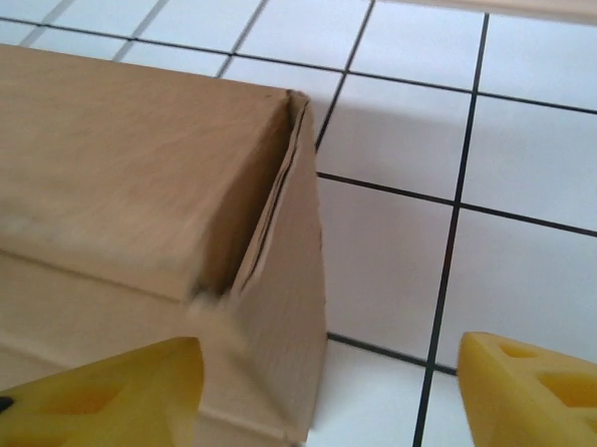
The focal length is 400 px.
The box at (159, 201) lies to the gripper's left.
